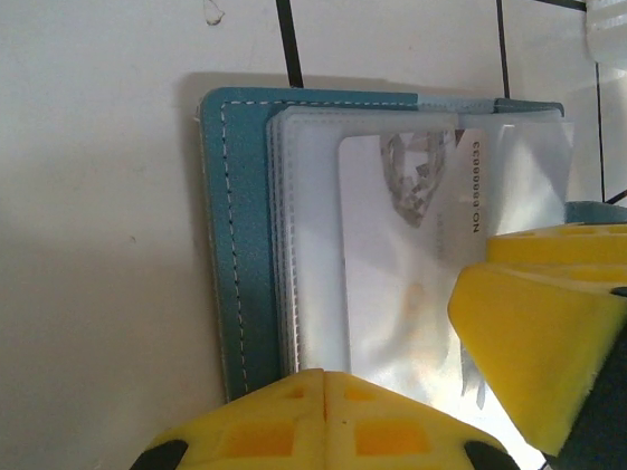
I'd like to know which is nearer the camera: the spot at pixel (537, 238) or the spot at pixel (523, 269).
Answer: the spot at pixel (523, 269)
Find how much deeper the spot at pixel (468, 291) is than the spot at pixel (278, 424) in this image.
Answer: around 3.1 centimetres
How much greater is the camera distance to the spot at pixel (623, 88) than to the spot at pixel (119, 114)?
Answer: around 17.6 centimetres
distance from camera to the card holder at (241, 242)?
Answer: around 8.6 centimetres
